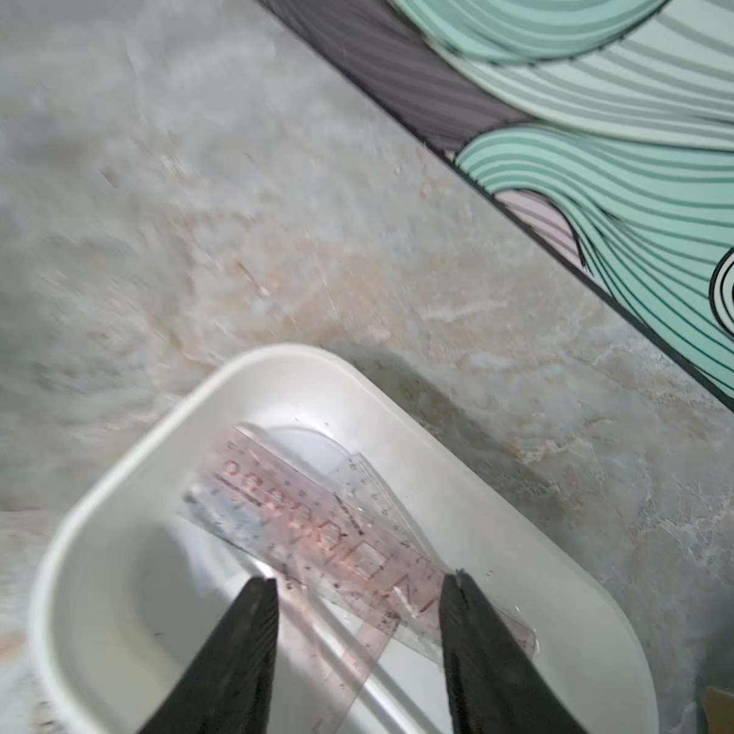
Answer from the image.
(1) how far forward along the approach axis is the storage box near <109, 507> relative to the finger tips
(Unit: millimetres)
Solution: 70
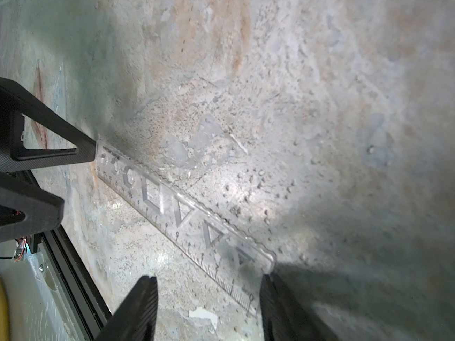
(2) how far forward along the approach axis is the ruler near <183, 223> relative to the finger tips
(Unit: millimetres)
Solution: 34
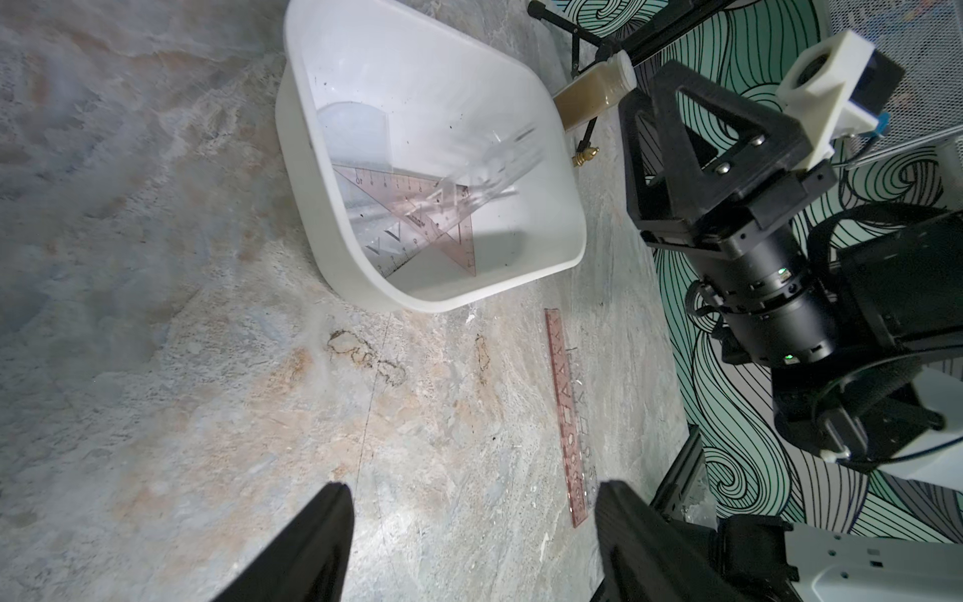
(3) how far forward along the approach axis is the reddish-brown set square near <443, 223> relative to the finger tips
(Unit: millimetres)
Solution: 211
